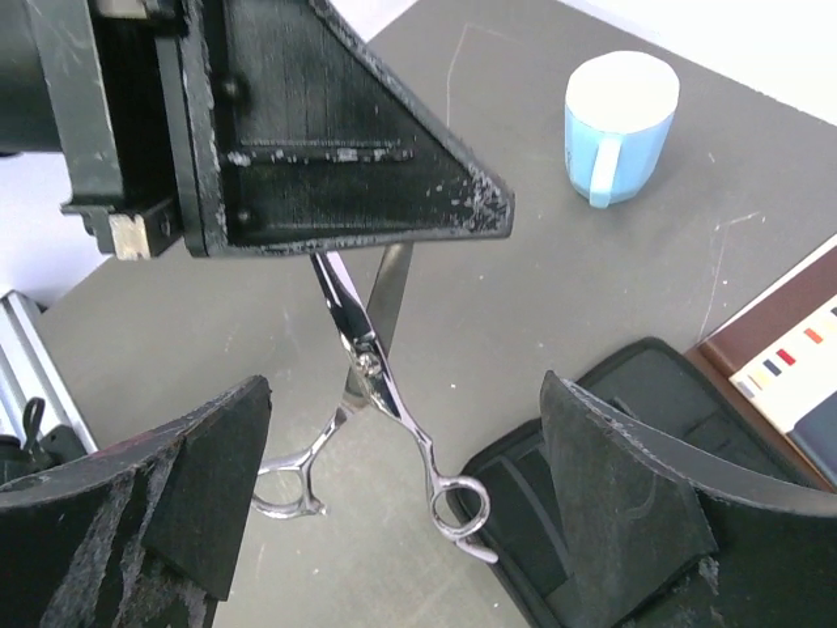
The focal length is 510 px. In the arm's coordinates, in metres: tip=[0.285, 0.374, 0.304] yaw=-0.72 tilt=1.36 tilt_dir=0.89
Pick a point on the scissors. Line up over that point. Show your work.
Scissors: pixel (370, 385)
Going straight down, the gripper lands at: (482, 508)
Offset right in the picture ~ -0.014 m
Offset up in the picture ~ 0.006 m
Picture right, in the arm's axes = (cos(yaw), sin(yaw)) = (cos(-0.72), sin(-0.72)) = (0.752, -0.659)
Picture up, in the arm's axes = (-sin(yaw), cos(yaw)) = (0.659, 0.752)
Move = offset right * picture right + offset up * picture up = -0.014 * (0.752, -0.659) + 0.006 * (0.659, 0.752) = (-0.007, 0.014) m
Target = tip + move = (0.285, 0.374) + (-0.007, 0.014) = (0.278, 0.388) m
Length of the move = sqrt((-0.007)**2 + 0.014**2) = 0.016 m
Lined up before the move (within 0.02 m)? 0.016 < 0.02, so yes
